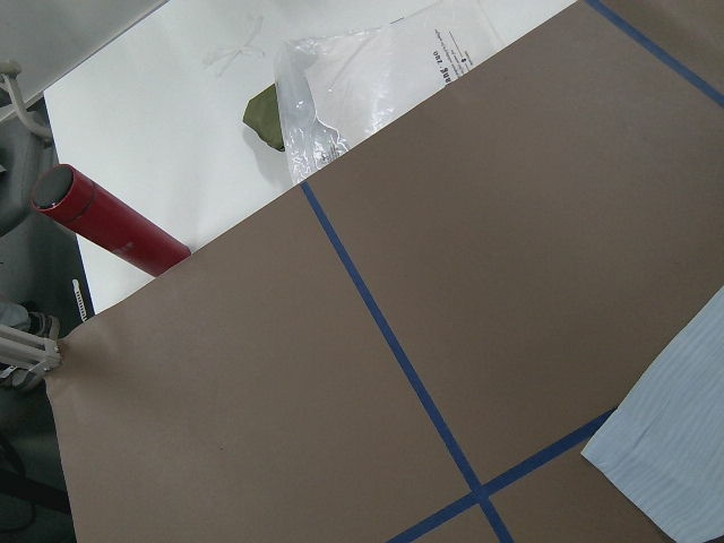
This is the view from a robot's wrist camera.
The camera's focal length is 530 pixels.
Compute the depth of the point at <560, 401> in camera coordinates. (in cm)
46.2

For the point at <322, 289> and the point at <578, 403>, how much farther from the camera is the first in cm?
12.6

How far is the point at <139, 285> located from the point at <487, 238> in cm?
51.2

quick q: the point at <36, 358> farther from cam than the point at <139, 285>? Yes or no?
No.

how far away is the point at <487, 238> from the camera in this shot
(in cm)
54.3

Is the point at <184, 199> out past 200 centimeters from the camera? Yes or no?
No.

